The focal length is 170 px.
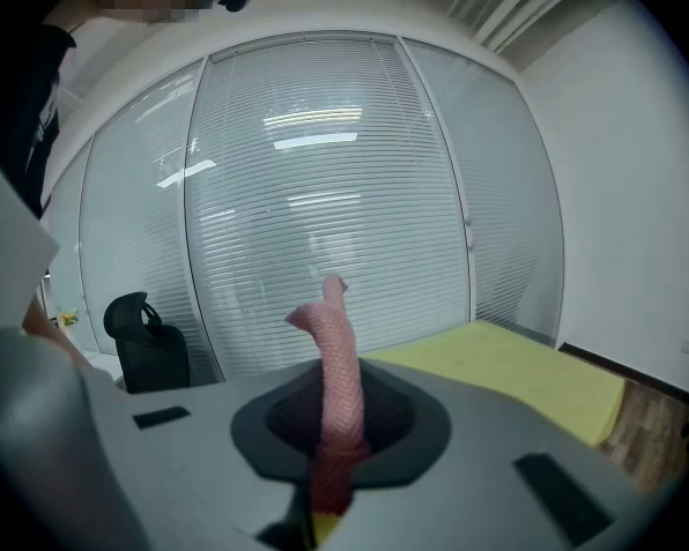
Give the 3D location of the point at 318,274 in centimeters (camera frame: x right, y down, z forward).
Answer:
(-8.7, -0.4, 57.9)

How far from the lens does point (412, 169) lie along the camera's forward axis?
56.2 centimetres

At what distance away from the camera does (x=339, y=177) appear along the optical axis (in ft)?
1.79

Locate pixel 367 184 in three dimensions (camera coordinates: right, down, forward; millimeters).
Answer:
(78, -316, 558)

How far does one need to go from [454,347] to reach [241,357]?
774 millimetres

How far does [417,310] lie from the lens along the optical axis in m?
0.63

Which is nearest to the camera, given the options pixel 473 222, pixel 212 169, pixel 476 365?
pixel 476 365

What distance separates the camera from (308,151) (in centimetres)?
52.5

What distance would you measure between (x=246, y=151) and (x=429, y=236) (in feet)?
2.41

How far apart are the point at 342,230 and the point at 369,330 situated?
370 mm

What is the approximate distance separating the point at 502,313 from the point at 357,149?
97.0cm

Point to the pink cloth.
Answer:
(336,359)

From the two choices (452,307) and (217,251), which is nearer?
(217,251)

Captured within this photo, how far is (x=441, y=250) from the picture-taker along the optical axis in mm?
607

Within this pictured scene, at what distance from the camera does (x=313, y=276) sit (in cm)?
57.8

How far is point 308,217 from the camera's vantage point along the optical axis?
21.75 inches

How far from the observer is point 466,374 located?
0.38 meters

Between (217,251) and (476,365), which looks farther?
(217,251)
